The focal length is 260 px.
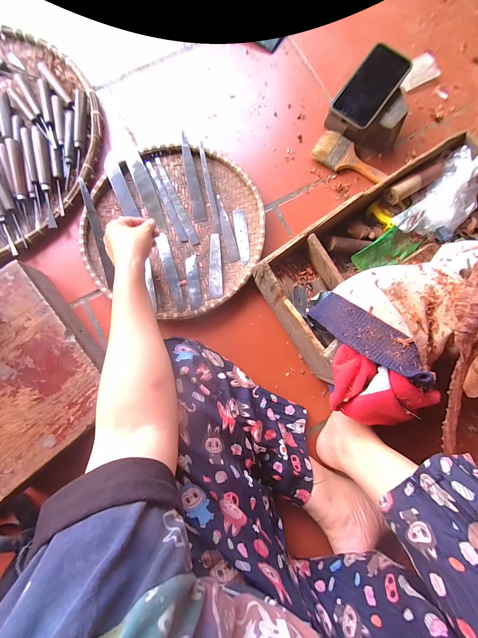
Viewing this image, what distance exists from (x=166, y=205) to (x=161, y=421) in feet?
1.33

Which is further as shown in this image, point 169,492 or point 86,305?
point 86,305

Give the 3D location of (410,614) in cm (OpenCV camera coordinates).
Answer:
(15.1, 26.0, 22.8)

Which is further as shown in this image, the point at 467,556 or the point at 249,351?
the point at 249,351

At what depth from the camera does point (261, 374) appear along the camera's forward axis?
47.5 centimetres

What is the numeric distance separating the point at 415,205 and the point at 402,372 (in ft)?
0.97

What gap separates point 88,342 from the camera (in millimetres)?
435

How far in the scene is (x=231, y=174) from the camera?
0.51 metres

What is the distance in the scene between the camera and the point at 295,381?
0.47 m

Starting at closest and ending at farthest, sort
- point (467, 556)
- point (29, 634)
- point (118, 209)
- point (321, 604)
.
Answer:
point (29, 634) < point (467, 556) < point (321, 604) < point (118, 209)

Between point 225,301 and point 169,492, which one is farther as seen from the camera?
point 225,301

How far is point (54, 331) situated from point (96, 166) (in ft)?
1.11

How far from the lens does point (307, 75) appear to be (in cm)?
54.1

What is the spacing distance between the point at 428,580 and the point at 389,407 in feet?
0.49

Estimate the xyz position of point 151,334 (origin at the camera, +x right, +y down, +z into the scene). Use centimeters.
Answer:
(-10.9, 1.9, 32.4)

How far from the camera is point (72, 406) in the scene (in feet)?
1.27

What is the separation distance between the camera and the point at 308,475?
0.39 m

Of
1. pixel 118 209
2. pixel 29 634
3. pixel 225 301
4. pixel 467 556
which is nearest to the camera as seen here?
pixel 29 634

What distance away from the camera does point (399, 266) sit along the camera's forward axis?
1.072 ft

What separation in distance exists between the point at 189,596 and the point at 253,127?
2.250 feet

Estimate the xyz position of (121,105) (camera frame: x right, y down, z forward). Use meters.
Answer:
(-0.241, -0.438, 0.532)

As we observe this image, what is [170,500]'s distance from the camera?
8.68 inches

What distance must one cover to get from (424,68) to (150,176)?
23.55 inches
